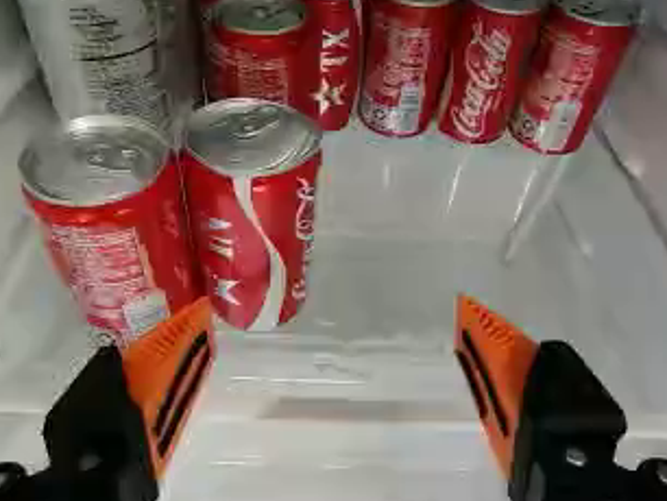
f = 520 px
What's the distance to the spot at pixel [600, 210] from the camera position? No need to be exact.

The distance between the camera and the spot at pixel [600, 210] comes out to 39 centimeters.

How far do you reckon the spot at pixel [245, 72] is from the spot at pixel [600, 210]? No need to be exact.

Going straight from the spot at pixel [245, 72] to the spot at pixel [600, 210] covers 28 centimeters.

Quick one: depth of the spot at pixel [589, 70]? No need to be exact.

Seen from the camera, the spot at pixel [589, 70] lies at a depth of 33 centimeters.

How far from the camera would you say the spot at pixel [245, 72] is? No need to be exact.

Relative to the camera, the spot at pixel [245, 72] sits at a depth of 29 centimeters.

Is the spot at pixel [284, 301] less than 65 centimeters from the camera?

yes

How far from the spot at pixel [86, 495] is the spot at pixel [589, 70]? No need to be exact.

The actual distance between the spot at pixel [589, 70] and the spot at pixel [86, 495] is close to 35 centimeters.

